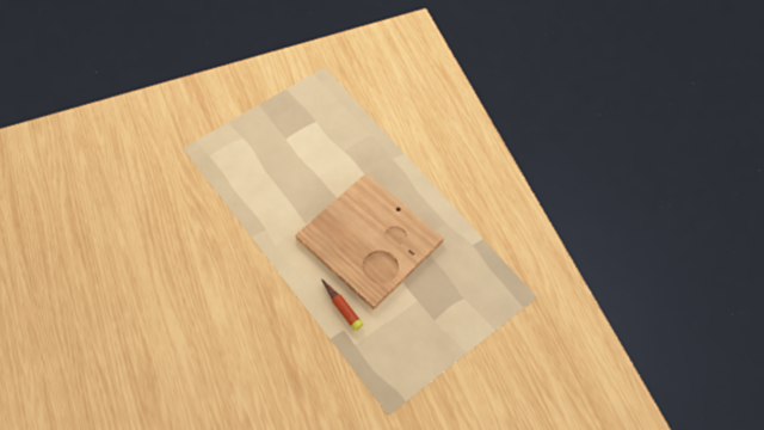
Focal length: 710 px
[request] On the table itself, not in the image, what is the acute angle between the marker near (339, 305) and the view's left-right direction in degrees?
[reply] 53 deg.
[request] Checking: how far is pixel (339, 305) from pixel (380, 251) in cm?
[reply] 10.3 cm.
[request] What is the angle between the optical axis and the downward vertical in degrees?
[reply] 28 deg.
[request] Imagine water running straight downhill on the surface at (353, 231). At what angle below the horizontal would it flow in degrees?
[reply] 0 deg.
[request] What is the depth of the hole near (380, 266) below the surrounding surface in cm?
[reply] 0.8 cm.
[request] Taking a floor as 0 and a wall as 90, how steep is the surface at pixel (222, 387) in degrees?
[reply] 0 deg.
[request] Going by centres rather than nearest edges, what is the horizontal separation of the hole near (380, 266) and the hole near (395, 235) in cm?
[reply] 5.4 cm.
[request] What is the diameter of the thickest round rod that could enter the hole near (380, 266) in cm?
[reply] 5.2 cm.
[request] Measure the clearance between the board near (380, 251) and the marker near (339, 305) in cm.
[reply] 1.8 cm.
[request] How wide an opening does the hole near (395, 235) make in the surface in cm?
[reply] 3.2 cm.
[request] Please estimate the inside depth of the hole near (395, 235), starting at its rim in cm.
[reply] 0.5 cm.
